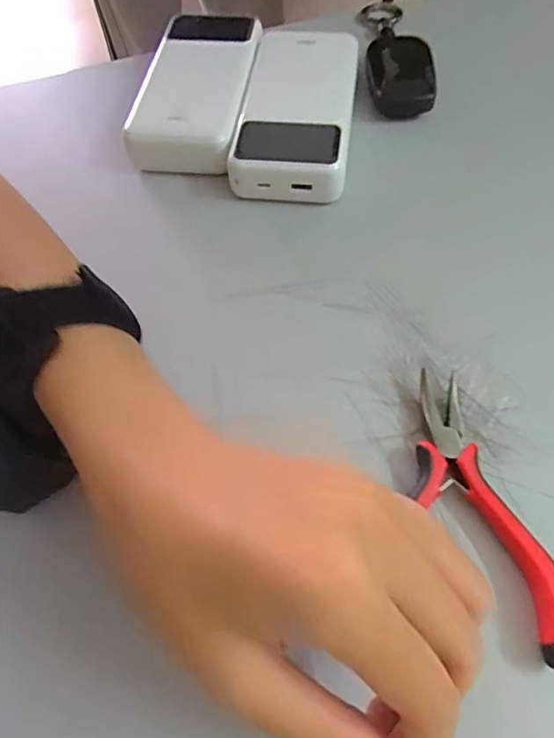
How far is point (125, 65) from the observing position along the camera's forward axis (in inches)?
15.32

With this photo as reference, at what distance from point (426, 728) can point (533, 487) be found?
12.9cm

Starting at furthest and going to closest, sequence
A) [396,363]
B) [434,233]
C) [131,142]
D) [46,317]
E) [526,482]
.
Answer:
[434,233], [131,142], [396,363], [526,482], [46,317]

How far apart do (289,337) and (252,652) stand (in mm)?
163

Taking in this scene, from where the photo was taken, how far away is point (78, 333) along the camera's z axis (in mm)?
195

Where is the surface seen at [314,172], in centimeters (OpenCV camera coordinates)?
(2.1, -11.2, 30.1)

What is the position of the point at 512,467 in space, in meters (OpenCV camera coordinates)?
(0.104, 0.043, 0.237)

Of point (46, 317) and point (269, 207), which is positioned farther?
point (269, 207)

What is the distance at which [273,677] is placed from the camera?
143 millimetres

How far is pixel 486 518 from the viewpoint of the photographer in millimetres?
222

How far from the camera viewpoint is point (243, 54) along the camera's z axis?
1.176ft

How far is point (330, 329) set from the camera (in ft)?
0.893

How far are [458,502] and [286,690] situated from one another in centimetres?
11.4

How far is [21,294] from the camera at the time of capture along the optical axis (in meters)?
0.194

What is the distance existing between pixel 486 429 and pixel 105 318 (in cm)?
17.3

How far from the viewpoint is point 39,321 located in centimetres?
19.7

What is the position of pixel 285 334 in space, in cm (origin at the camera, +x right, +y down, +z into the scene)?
(0.4, -1.8, 27.9)

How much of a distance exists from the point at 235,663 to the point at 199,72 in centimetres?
35.2

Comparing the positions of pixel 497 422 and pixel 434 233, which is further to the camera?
pixel 434 233

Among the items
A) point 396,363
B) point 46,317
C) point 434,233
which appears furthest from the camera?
point 434,233

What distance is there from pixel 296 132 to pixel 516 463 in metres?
0.224

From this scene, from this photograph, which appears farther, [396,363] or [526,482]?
[396,363]

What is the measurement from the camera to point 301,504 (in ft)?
0.495
